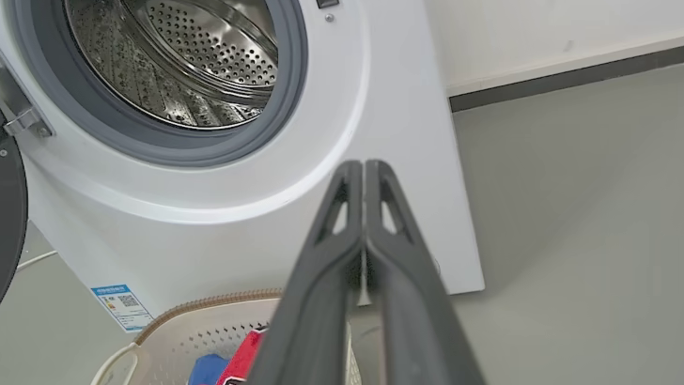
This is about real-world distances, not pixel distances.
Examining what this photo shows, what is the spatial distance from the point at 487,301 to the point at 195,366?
418mm

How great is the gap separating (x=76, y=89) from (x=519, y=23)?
2.866 ft

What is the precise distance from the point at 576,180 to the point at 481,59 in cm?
38.2

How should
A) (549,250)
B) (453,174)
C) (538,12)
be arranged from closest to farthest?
(453,174) < (549,250) < (538,12)

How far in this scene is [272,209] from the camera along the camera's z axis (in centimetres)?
61.0

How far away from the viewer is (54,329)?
3.113ft

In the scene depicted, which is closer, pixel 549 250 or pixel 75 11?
pixel 75 11

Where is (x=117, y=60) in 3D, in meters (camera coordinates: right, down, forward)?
(-0.389, -0.229, 0.796)

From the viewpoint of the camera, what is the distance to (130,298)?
2.498 feet

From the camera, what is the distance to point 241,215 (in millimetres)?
625

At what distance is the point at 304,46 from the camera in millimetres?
492

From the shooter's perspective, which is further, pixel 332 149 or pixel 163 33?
pixel 163 33

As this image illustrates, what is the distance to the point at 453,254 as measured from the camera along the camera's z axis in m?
0.630

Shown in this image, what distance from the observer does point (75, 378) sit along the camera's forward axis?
826 millimetres

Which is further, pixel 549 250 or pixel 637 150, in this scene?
pixel 637 150

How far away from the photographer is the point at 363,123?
51.6 cm

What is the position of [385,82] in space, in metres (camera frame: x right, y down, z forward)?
(0.046, -0.117, 0.482)

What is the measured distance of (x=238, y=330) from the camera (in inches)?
26.01

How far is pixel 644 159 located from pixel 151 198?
824 millimetres

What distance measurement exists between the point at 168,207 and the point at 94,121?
0.146 meters

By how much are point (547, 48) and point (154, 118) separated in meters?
0.850

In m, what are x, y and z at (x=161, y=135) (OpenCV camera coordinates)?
(-0.240, -0.077, 0.619)

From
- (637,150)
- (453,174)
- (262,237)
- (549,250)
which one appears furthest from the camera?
(637,150)
